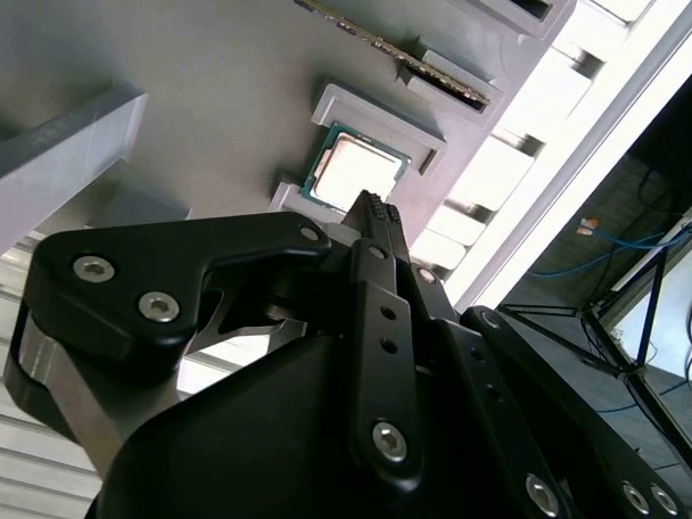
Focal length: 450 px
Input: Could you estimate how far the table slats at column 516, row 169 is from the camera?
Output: ~21.8cm.
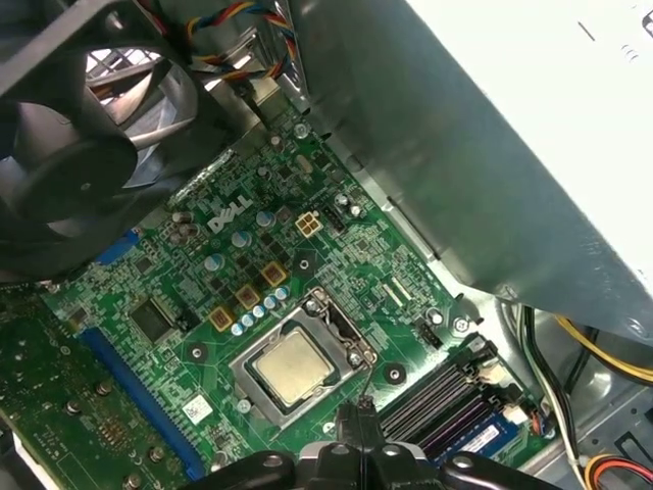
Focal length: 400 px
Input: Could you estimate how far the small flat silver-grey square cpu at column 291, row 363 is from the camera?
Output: ~21.1cm.
